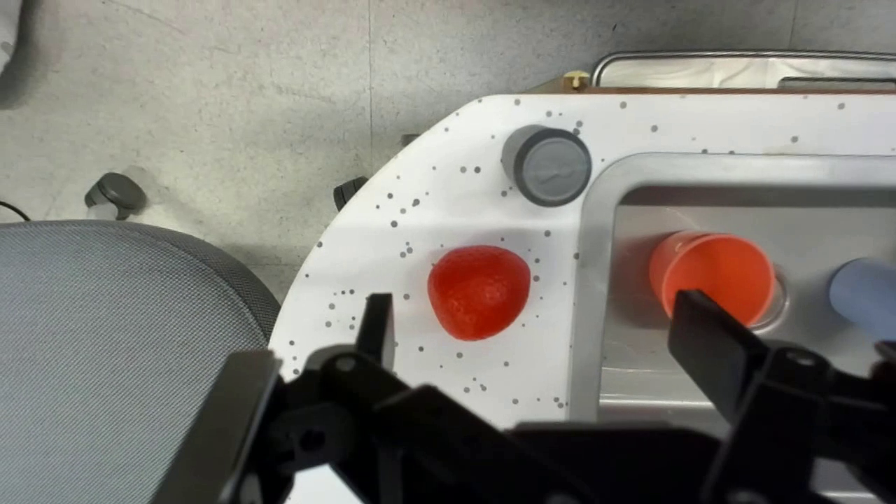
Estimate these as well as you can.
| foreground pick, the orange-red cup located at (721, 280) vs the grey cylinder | The grey cylinder |
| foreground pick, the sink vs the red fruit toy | The red fruit toy |
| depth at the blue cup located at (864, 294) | 28.7 centimetres |
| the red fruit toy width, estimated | 4.4 centimetres |
